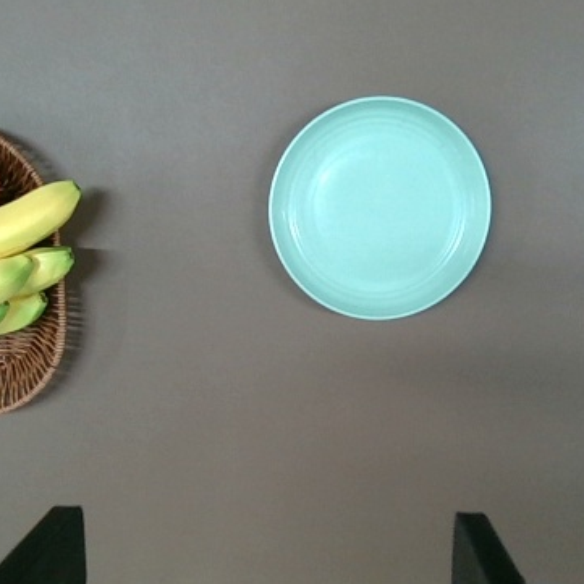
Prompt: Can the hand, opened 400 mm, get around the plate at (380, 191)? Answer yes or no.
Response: Yes

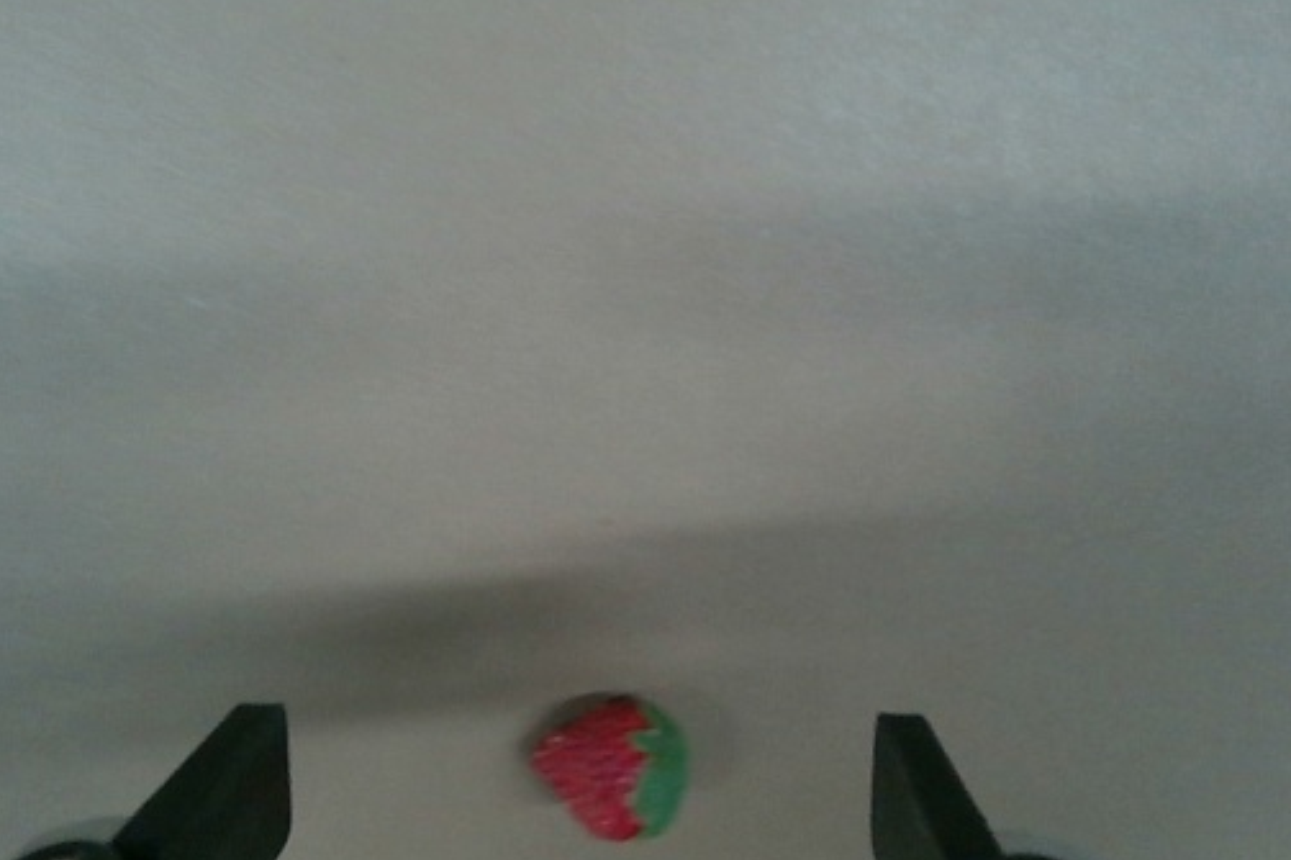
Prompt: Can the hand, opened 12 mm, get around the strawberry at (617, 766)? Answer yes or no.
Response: No

